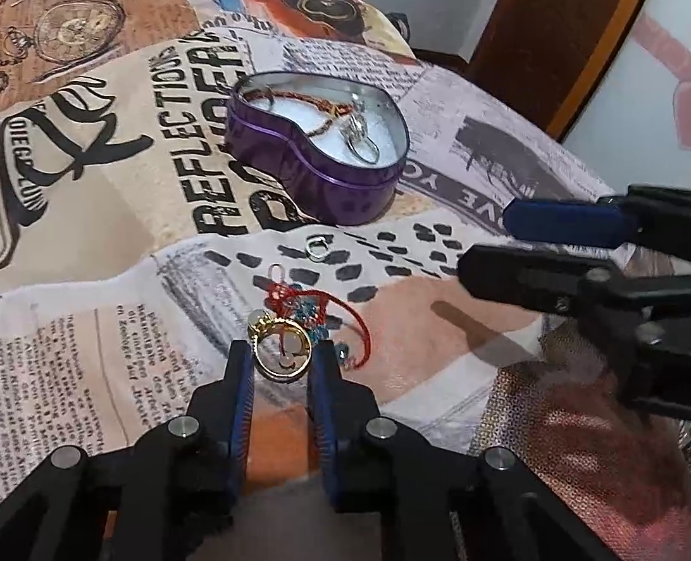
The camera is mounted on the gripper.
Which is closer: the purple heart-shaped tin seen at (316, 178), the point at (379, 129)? The purple heart-shaped tin seen at (316, 178) is closer to the camera.
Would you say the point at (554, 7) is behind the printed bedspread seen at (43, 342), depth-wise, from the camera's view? yes
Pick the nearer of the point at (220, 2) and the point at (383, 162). Pretty sure it's the point at (383, 162).
